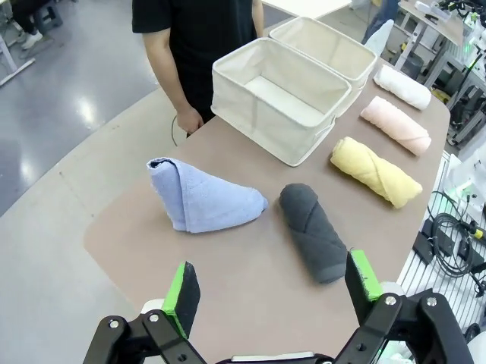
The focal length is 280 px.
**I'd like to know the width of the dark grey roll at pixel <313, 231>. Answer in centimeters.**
About 8.1 cm.

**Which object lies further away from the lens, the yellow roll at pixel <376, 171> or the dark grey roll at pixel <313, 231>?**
The yellow roll.

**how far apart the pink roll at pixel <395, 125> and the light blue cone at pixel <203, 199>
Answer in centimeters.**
About 58.0 cm.

